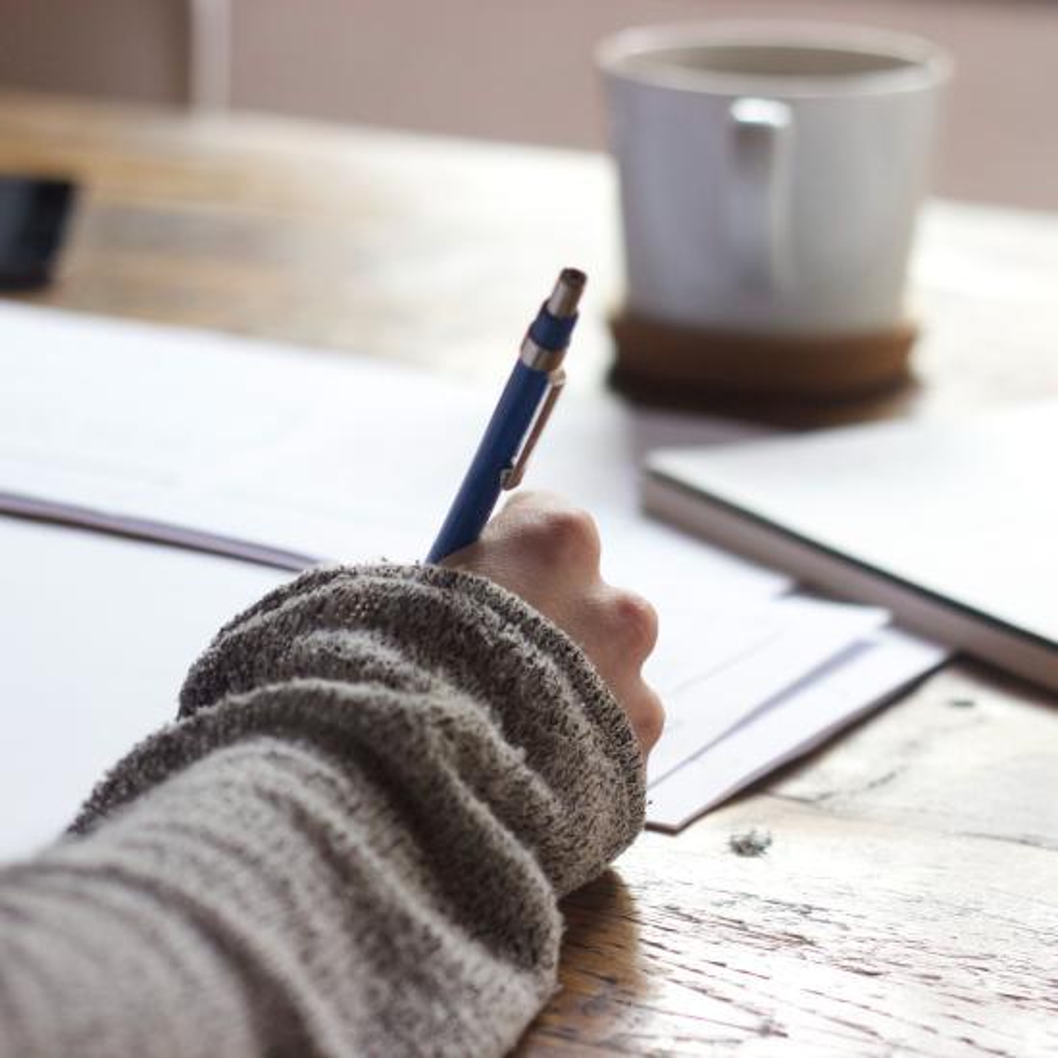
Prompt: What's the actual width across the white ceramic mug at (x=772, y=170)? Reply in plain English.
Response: 8 centimetres wide.

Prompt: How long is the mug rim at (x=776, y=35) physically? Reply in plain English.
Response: Looks like 10 centimetres.

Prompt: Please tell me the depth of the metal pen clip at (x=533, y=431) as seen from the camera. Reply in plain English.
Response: Roughly 55 centimetres from the viewpoint.

